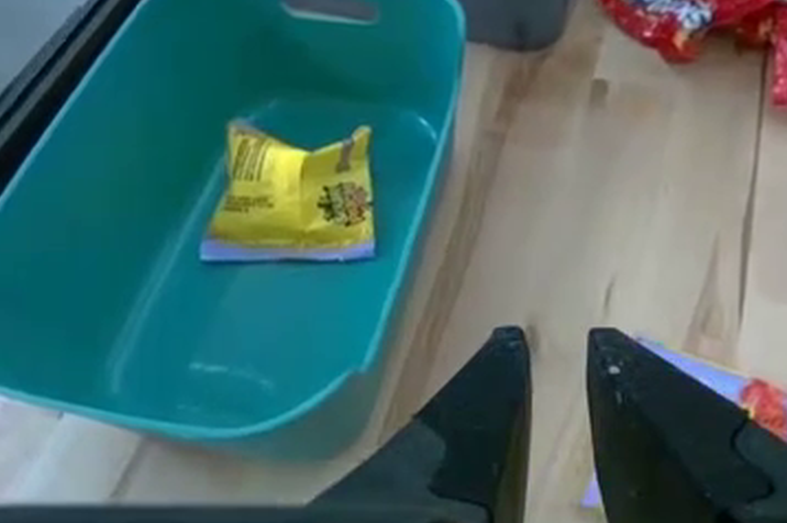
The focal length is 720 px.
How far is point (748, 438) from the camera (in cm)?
7.0
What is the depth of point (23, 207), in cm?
26.0
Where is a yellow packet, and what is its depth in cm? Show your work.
Location: (295, 203)
Endpoints: (225, 191), (370, 191)
Apparent size = 370 - 225 = 145 px
Physical size ~ 6.4 cm
Distance = focal length * physical size / apparent size = 720 * 6.4 / 145 = 31.8 cm
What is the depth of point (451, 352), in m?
0.297
